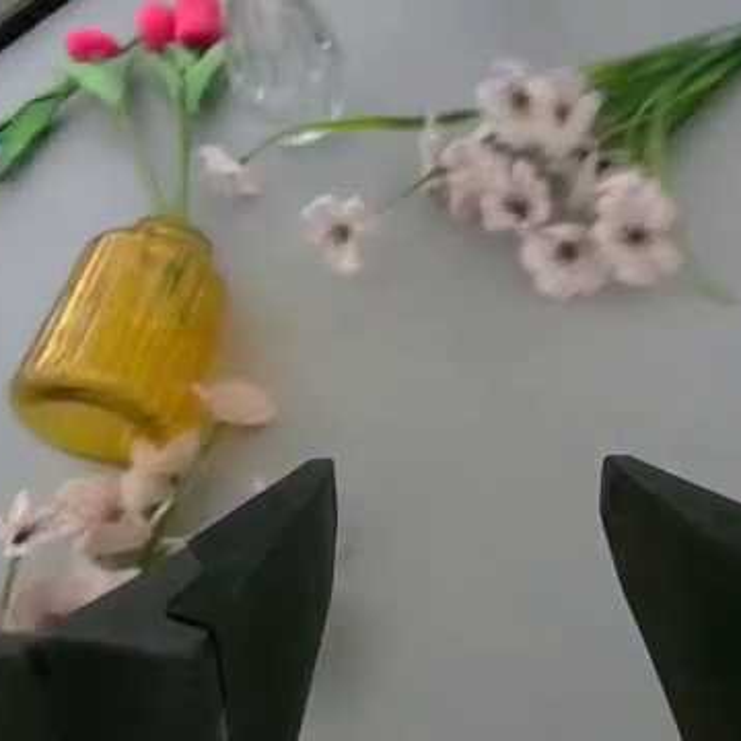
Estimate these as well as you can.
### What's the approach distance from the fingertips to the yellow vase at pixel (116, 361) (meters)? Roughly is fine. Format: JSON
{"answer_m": 0.12}

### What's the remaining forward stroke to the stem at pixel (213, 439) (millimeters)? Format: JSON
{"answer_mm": 136}

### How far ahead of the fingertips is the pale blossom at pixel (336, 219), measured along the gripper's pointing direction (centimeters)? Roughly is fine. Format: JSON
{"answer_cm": 18}

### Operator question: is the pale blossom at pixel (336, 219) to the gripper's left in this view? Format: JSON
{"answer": true}

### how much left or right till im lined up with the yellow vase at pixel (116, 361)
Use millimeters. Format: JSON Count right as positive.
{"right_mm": -107}

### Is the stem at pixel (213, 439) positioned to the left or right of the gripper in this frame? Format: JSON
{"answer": "left"}

